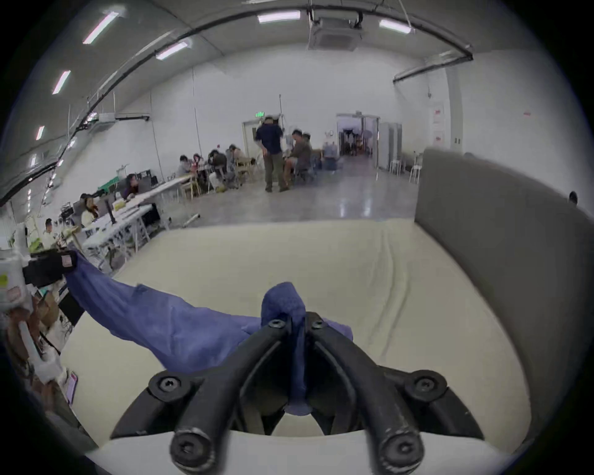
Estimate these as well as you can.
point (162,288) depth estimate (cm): 64.0
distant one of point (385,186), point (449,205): point (385,186)
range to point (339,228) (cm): 100.9
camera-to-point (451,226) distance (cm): 64.0
